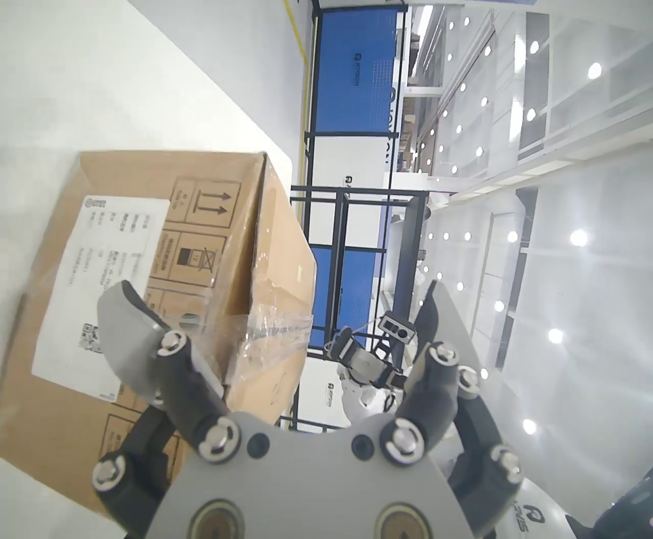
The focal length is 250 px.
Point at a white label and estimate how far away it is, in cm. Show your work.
Location: (114, 238)
Edges: (71, 389), (123, 197)
Span in pixels = √((123 − 71)² + (389 − 197)²) = 199 px
Real span ≈ 13.0 cm
Depth = focal length × real span / span in pixels = 250 × 13.0 / 199 = 16.3 cm
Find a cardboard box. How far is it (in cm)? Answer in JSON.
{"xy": [234, 261], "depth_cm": 15.0}
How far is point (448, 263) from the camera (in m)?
5.626
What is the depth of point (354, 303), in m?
3.301
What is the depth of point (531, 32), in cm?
364.6
